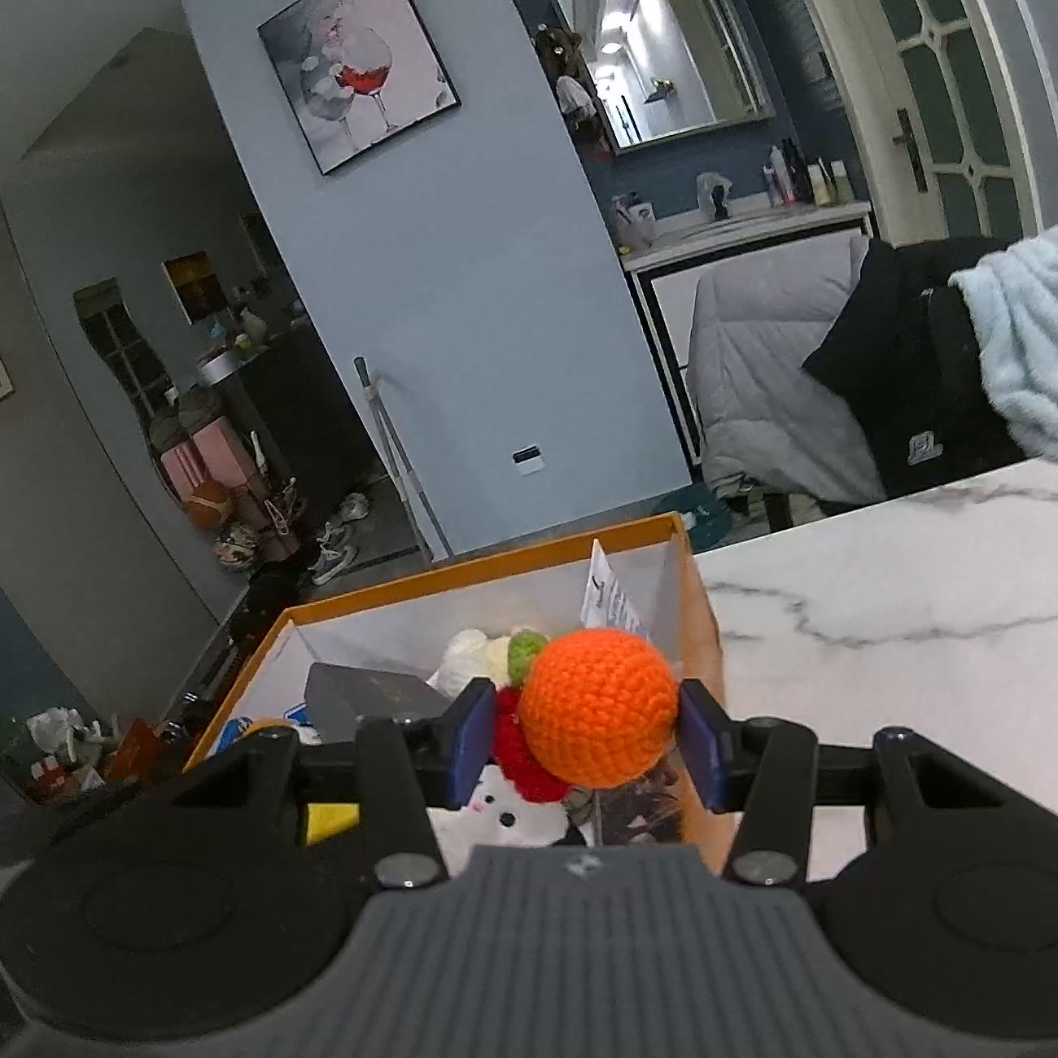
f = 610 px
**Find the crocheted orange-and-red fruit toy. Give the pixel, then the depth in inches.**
(595, 717), 4.9in

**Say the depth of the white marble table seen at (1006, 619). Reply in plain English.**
It's roughly 12.7in from the lens.

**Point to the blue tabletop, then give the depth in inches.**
I can't tell, because I don't see any blue tabletop.

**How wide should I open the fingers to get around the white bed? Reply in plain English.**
No white bed in view, so I can't say.

